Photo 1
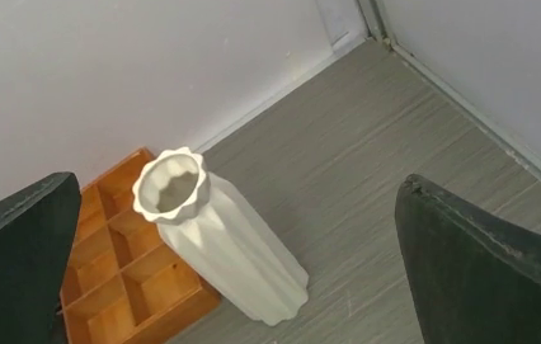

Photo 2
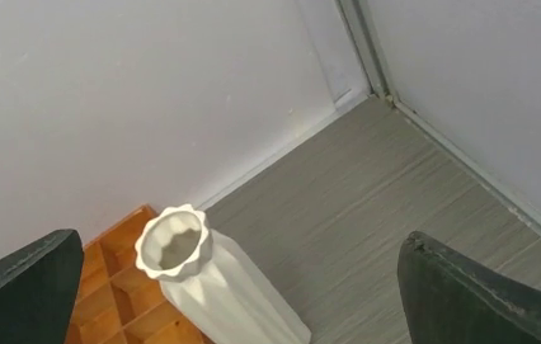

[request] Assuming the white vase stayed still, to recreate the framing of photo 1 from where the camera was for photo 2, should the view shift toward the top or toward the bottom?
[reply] Toward the bottom
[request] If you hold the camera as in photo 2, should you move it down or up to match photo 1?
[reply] Down
